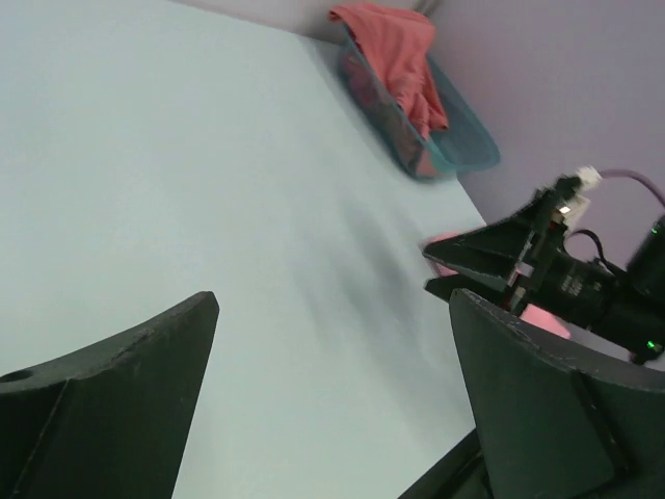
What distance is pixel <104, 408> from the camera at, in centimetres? approximately 7.9 cm
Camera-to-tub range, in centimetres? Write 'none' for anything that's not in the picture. approximately 83.2 cm
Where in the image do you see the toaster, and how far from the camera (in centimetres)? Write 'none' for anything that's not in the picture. none
